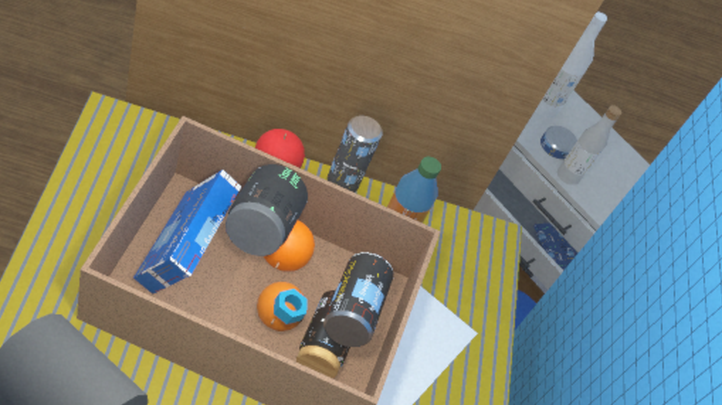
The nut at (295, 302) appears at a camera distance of four feet.
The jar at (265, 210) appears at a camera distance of four feet.
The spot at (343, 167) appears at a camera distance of five feet.
